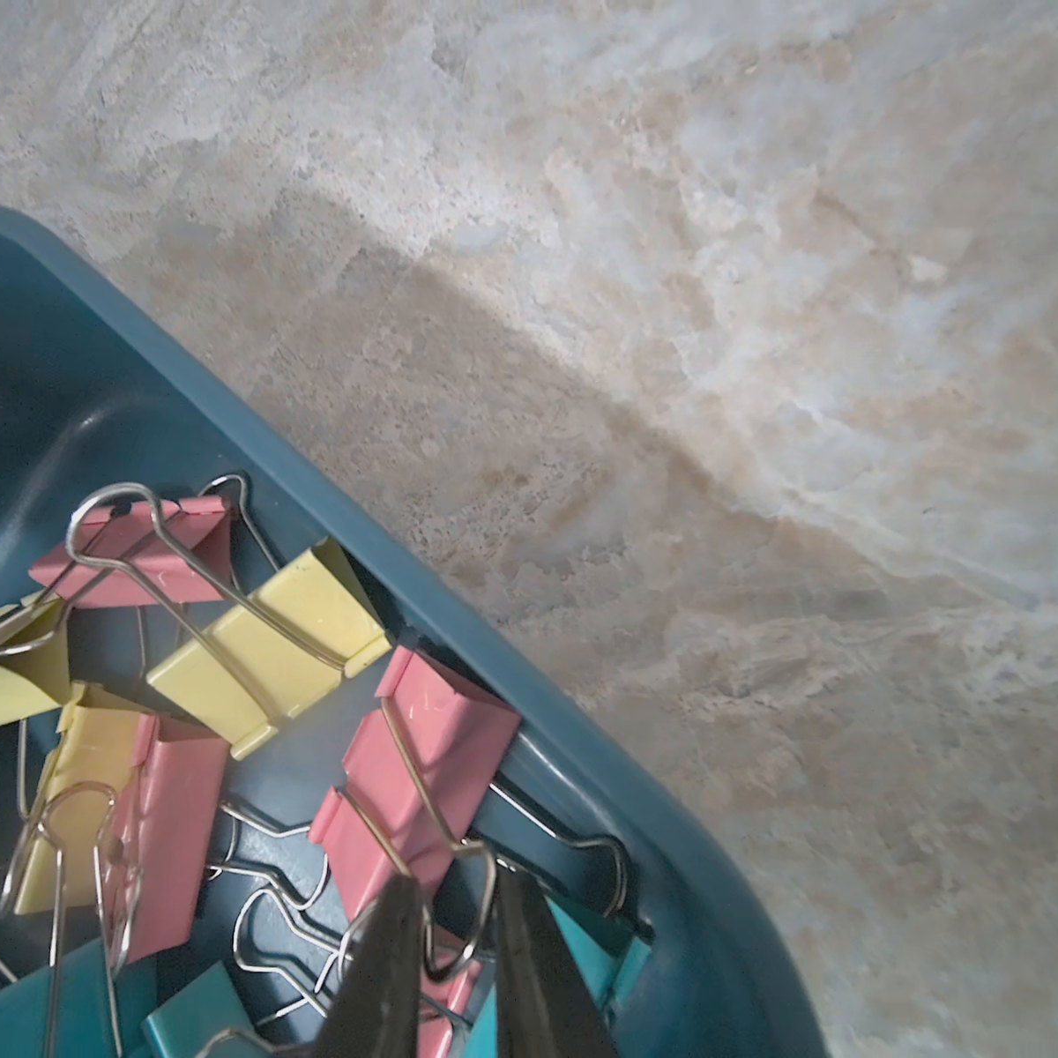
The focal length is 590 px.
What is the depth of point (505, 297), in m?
0.162
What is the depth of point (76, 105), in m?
0.214
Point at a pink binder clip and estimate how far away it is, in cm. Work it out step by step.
Position in the image: (168, 802)
Edge pixels: (121, 840), (205, 857)
Apparent size = sqrt((205 - 121)^2 + (857 - 840)^2) = 86 px
Actual size: about 2.1 cm
Distance from the camera = focal length * actual size / apparent size = 590 * 2.1 / 86 = 14.4 cm
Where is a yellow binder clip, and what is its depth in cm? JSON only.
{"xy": [298, 637], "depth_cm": 14.4}
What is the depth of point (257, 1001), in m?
0.152
